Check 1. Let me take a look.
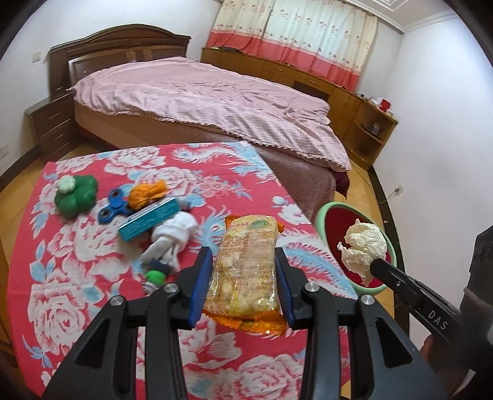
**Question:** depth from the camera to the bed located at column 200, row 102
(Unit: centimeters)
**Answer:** 81.4cm

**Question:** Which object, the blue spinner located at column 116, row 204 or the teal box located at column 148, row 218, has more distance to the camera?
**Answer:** the blue spinner

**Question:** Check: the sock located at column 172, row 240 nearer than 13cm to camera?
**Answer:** no

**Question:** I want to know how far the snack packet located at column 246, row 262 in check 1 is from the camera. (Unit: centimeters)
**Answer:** 11.0cm

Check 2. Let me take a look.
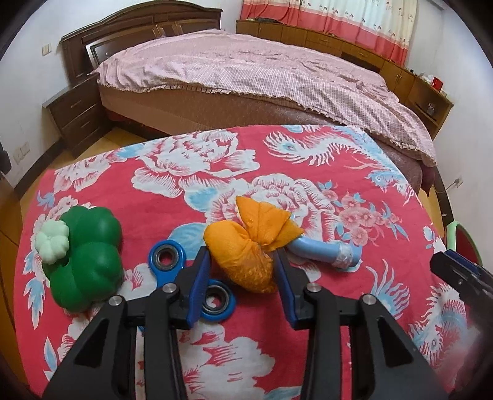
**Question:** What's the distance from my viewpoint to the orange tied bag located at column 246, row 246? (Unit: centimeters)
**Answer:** 11.5cm

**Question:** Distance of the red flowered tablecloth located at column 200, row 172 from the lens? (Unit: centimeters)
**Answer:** 18.4cm

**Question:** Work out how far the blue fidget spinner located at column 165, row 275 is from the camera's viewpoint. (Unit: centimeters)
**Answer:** 11.5cm

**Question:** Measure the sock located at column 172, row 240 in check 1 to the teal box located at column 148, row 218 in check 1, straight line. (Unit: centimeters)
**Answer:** 4.2cm

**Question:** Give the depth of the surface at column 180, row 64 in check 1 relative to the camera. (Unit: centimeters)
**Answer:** 163.8cm

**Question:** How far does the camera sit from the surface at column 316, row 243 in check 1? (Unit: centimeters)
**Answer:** 30.6cm

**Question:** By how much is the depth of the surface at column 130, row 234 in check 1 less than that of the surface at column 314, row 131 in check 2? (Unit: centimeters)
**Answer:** 5.0cm

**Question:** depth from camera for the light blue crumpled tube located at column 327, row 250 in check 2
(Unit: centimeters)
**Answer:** 12.5cm

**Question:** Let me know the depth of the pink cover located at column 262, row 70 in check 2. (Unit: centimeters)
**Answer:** 57.8cm

